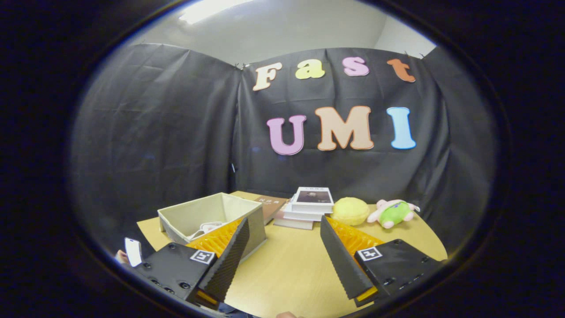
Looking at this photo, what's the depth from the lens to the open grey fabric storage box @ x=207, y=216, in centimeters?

41.7

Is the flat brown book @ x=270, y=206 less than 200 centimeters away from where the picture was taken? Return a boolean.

True

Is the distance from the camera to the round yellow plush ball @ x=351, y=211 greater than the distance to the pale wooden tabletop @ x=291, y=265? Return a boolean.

True

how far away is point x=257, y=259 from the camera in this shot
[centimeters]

32.4

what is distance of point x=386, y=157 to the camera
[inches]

30.9

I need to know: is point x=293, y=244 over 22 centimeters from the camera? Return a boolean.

True

